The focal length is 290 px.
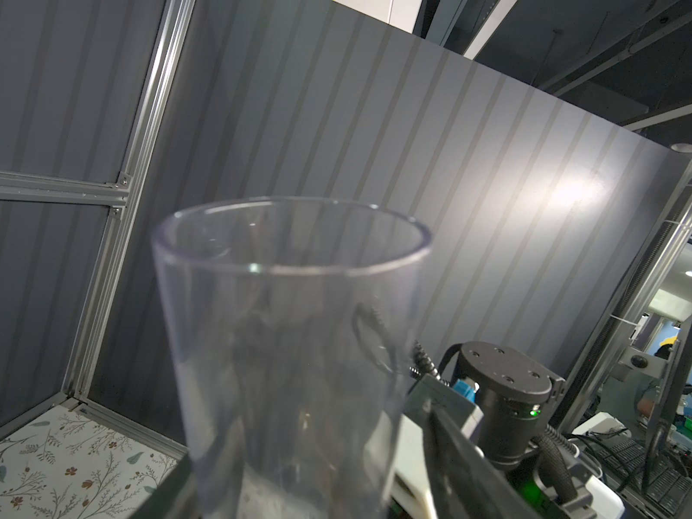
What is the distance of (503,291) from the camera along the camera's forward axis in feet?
2.018

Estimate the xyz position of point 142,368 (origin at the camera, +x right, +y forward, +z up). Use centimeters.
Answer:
(-48.4, 66.3, -24.3)

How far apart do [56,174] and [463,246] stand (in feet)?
2.423

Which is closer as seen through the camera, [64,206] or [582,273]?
[64,206]

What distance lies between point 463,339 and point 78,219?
79.8 cm

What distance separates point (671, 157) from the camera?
579 millimetres

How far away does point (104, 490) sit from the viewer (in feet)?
1.631

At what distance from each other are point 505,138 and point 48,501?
3.274ft

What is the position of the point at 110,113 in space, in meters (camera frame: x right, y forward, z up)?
(-0.430, 0.506, 0.249)

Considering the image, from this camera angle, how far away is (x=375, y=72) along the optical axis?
56.2 centimetres

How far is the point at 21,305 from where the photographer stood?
0.479 metres

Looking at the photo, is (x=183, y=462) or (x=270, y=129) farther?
(x=270, y=129)

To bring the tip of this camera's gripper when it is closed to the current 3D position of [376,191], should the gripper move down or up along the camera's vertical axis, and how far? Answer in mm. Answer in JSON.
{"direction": "up", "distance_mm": 178}

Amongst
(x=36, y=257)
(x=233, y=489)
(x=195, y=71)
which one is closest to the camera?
(x=233, y=489)

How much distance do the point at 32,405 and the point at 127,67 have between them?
67.8 cm

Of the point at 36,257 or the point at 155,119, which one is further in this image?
the point at 155,119

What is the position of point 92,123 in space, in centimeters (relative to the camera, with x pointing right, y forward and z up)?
(-44.3, 48.2, 22.1)

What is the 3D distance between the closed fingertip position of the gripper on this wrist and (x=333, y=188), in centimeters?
53.4

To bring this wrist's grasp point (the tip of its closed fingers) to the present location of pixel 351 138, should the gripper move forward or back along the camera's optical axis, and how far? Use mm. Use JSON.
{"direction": "forward", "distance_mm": 486}

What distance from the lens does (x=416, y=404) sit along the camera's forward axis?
136 millimetres

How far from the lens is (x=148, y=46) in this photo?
0.533 m

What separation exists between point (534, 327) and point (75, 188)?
0.902 m

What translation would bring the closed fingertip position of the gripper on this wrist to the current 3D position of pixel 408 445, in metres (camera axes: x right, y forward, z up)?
(0.032, 0.029, -0.021)

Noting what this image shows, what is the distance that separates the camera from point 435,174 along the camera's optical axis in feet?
1.918

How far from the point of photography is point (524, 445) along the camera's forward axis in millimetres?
210

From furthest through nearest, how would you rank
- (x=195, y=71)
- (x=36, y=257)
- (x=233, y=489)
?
(x=195, y=71) → (x=36, y=257) → (x=233, y=489)

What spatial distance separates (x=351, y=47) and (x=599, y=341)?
28.65 inches
